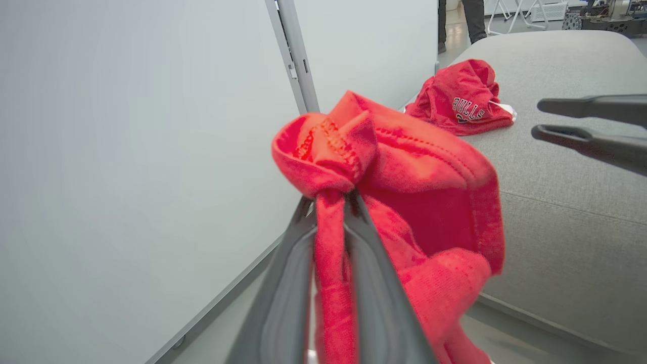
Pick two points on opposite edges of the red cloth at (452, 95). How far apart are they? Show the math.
Actual size ≈ 13.3 cm
Edges: (443, 68), (466, 134)
Size in the image = √((466 - 443)² + (134 - 68)²) = 70 px
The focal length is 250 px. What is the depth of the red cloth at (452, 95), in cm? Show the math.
Distance from the camera = focal length × actual size / size in the image = 250 × 13.3 / 70 = 47.5 cm
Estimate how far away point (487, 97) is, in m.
0.395
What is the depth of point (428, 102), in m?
0.500
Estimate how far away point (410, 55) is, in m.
1.056
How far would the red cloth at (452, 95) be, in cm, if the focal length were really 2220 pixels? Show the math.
Distance from the camera = focal length × actual size / size in the image = 2220 × 13.3 / 70 = 421.8 cm
